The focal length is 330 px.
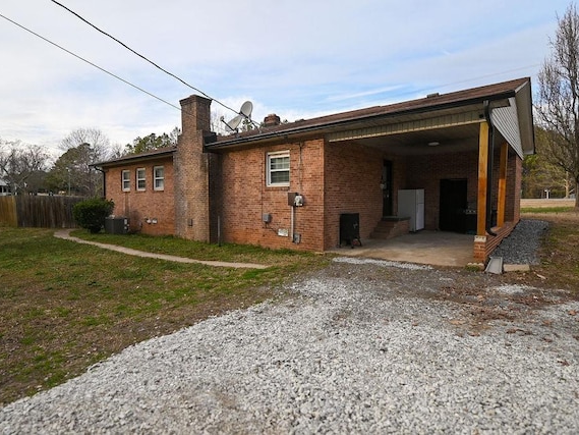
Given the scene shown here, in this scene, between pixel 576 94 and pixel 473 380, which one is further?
pixel 576 94

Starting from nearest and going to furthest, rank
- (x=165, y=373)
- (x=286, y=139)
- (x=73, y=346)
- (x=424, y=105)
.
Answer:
1. (x=165, y=373)
2. (x=73, y=346)
3. (x=424, y=105)
4. (x=286, y=139)

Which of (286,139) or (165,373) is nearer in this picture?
(165,373)

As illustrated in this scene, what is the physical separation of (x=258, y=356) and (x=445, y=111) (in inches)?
235

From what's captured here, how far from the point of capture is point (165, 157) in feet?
44.8

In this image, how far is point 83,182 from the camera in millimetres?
39169

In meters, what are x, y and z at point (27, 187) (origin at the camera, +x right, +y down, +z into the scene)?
(-33.70, -3.81, 42.56)

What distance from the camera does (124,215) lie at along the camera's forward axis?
16213 millimetres

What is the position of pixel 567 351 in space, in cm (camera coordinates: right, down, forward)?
(267, 129, 320)

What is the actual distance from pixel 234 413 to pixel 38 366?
7.11ft

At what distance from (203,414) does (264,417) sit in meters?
0.44

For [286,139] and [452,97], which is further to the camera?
[286,139]

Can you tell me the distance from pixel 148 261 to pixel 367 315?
6516 mm

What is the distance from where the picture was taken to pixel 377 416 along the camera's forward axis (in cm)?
227

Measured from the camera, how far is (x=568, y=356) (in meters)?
3.11

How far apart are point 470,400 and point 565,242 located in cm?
1019

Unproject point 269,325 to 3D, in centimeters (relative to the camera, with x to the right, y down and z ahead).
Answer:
(-25, 133, 408)

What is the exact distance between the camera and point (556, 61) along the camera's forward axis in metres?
23.5

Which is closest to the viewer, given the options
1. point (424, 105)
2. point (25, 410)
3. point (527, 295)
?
point (25, 410)

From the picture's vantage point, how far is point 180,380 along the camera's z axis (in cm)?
280

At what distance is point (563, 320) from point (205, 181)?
10.0m

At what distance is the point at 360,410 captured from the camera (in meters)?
2.35

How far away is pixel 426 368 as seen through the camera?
9.59 feet
